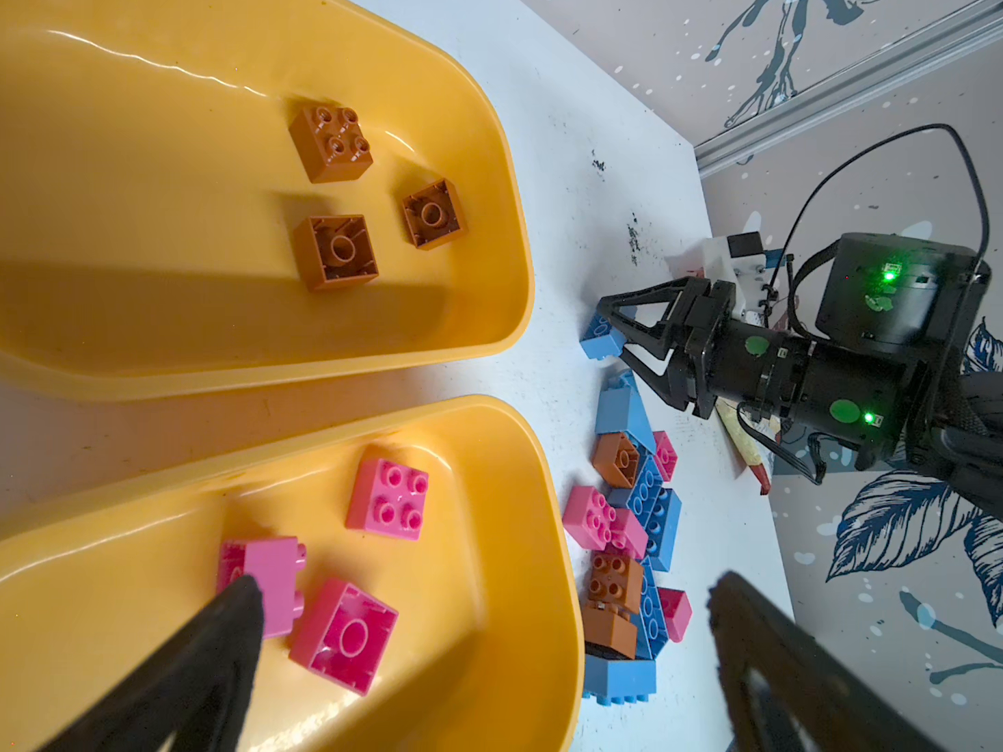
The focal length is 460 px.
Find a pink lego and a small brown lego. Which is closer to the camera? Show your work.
Pink lego: pixel (348, 625), depth ≈ 19.5 cm
Small brown lego: pixel (330, 141), depth ≈ 24.1 cm
Compare the depths: 19.5 < 24.1
Closer to the camera: pink lego
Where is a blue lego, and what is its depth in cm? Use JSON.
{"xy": [617, 681], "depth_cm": 30.1}
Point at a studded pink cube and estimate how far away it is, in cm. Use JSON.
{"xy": [271, 559], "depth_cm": 17.2}
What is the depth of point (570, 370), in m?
0.394
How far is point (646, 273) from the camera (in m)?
0.541
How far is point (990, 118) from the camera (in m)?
0.569
